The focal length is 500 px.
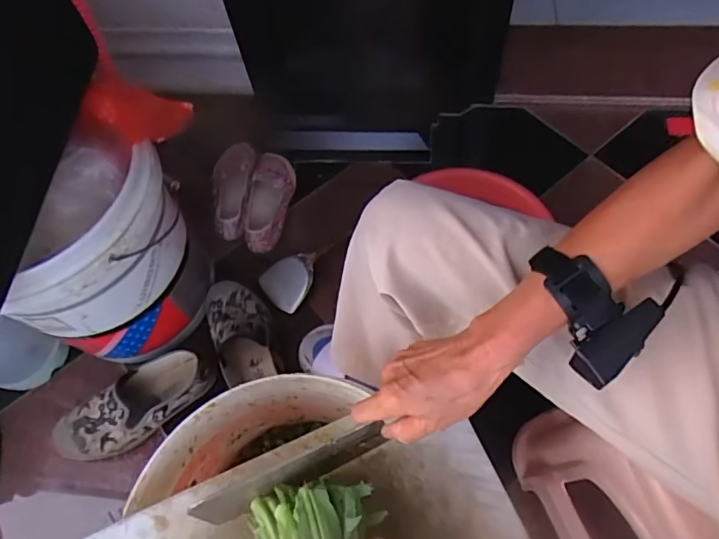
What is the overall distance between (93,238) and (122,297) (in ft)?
0.450

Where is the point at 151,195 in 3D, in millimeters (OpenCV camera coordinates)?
(-265, -95, 647)

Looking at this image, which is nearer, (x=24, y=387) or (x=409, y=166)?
(x=24, y=387)

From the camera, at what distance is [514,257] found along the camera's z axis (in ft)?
1.370

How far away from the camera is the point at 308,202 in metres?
1.068

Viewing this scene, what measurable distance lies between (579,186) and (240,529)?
87.0cm

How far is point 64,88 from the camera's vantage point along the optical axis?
63.5cm

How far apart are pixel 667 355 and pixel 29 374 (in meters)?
0.914

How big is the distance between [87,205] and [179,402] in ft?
1.127

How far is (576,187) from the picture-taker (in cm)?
100.3

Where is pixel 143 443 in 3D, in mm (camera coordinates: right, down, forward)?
(-340, 275, 810)

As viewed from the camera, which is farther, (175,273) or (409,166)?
(409,166)

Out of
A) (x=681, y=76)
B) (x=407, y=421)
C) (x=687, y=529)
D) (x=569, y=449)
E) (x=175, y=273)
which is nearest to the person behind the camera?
(x=407, y=421)

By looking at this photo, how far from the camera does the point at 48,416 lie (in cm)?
87.8

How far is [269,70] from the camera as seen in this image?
930 millimetres

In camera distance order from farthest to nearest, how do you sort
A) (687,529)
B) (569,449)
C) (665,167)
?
(569,449), (687,529), (665,167)

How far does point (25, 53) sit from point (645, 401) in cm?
74.7

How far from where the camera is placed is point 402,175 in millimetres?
1064

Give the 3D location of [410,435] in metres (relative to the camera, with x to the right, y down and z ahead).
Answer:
(0.039, 0.126, 0.385)

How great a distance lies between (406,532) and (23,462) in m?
0.732

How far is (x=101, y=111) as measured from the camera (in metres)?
0.668

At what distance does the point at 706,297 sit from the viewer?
0.397 m
